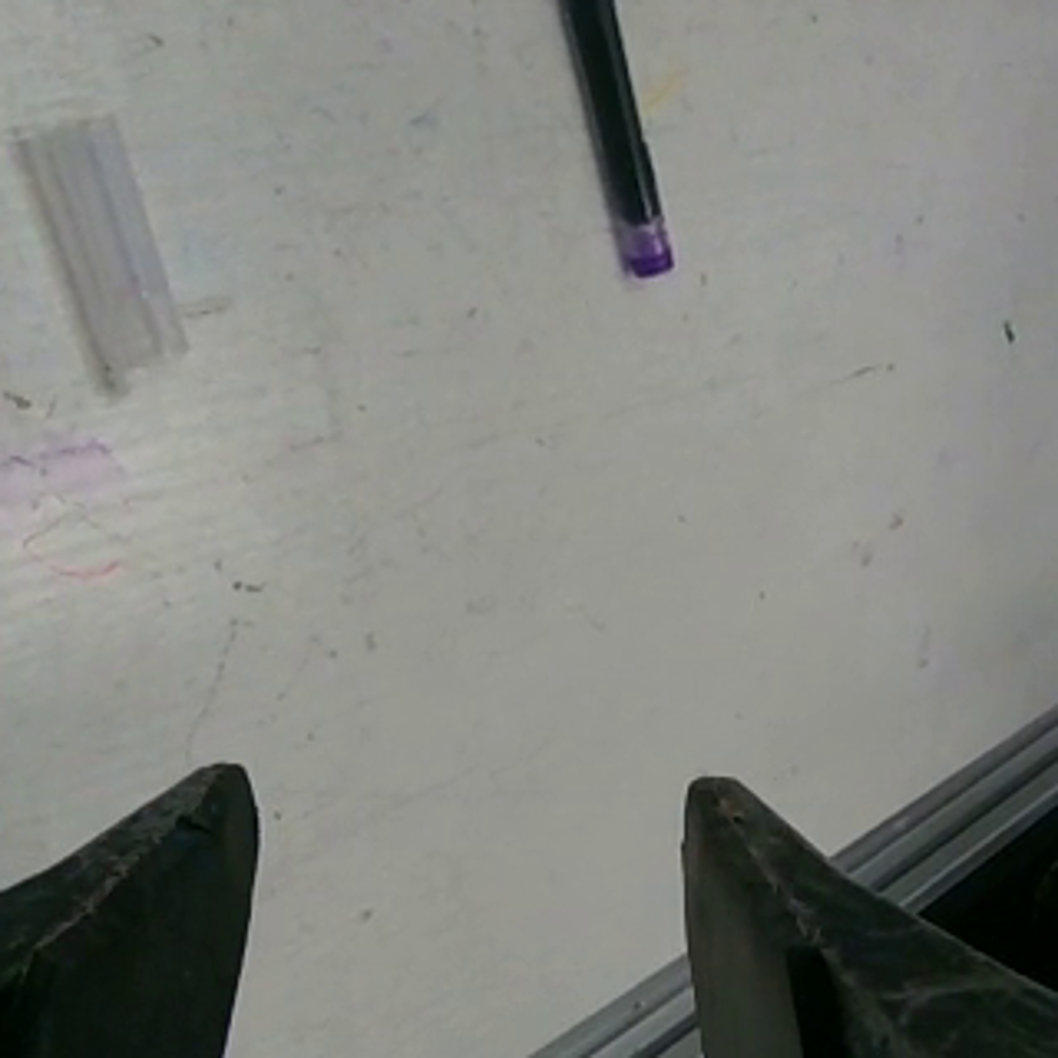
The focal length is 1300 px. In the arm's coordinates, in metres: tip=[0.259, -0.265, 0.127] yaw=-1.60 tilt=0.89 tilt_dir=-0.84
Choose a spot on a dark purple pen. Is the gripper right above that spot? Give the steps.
Dark purple pen: pixel (643, 233)
Spot straight below the gripper: (54, 600)
Error right in the picture: about 0.137 m
Error up in the picture: about 0.061 m
Picture right, in the arm's axes = (cos(yaw), sin(yaw)) = (cos(-1.60), sin(-1.60)) = (-0.029, -1.000)
Picture up, in the arm's axes = (-sin(yaw), cos(yaw)) = (1.000, -0.029)
Move = error right * picture right + error up * picture up = 0.137 * (-0.029, -1.000) + 0.061 * (1.000, -0.029) = (0.057, -0.139) m
Target = tip + move = (0.259, -0.265) + (0.057, -0.139) = (0.316, -0.404) m
Length of the move = sqrt(0.057^2 + (-0.139)^2) = 0.150 m
Lined up (within 0.02 m)? 0.150 >= 0.02, so no
